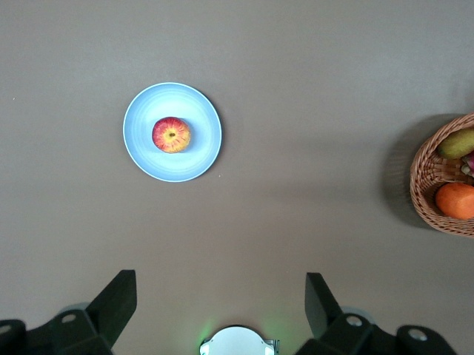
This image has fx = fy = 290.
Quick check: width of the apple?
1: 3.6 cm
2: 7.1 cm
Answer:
2
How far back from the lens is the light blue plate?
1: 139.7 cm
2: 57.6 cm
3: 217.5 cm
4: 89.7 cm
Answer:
2
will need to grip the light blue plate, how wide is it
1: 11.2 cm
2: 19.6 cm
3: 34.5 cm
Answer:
2
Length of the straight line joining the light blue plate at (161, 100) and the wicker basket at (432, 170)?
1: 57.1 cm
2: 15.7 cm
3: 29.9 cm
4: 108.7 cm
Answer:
1
